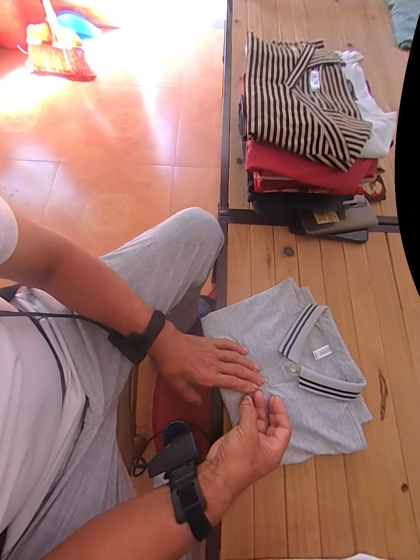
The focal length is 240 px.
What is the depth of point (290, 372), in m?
0.411
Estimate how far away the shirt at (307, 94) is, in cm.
45.0
